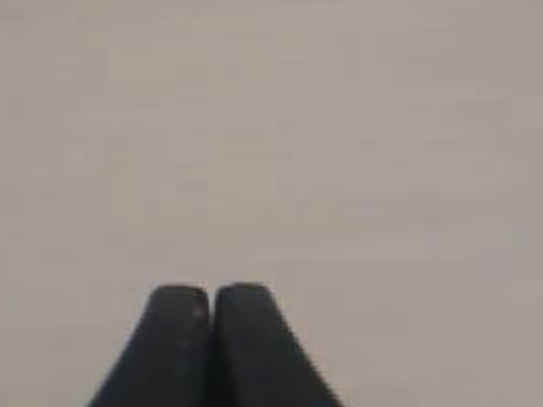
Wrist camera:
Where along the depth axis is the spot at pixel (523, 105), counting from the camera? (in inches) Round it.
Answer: 19 in
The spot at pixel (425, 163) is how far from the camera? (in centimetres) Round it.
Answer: 45 cm
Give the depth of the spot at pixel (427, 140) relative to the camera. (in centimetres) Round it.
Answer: 46 cm
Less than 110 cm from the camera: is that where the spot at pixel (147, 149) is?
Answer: yes
